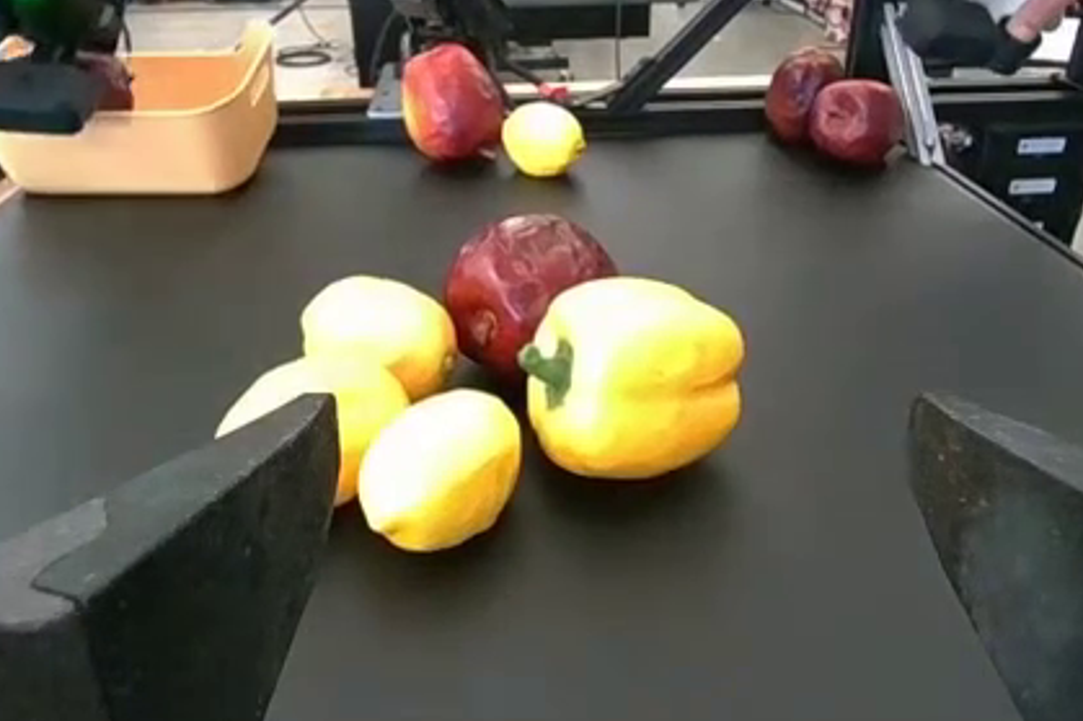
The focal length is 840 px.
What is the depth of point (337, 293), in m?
0.376
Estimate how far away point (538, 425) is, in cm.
32.1
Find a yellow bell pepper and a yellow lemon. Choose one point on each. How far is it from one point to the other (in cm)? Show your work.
Yellow bell pepper: pixel (634, 355), depth ≈ 30.2 cm
Yellow lemon: pixel (445, 456), depth ≈ 28.9 cm
Difference in the image plane ≈ 7.4 cm
Depth difference = 30.2 − 28.9 = 1.3 cm
Straight-line distance = √(difference in the image plane² + depth difference²) = √(7.4² + 1.3²) = 7.5 cm
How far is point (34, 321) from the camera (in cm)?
45.6
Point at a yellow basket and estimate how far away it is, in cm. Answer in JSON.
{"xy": [179, 146], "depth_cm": 56.4}
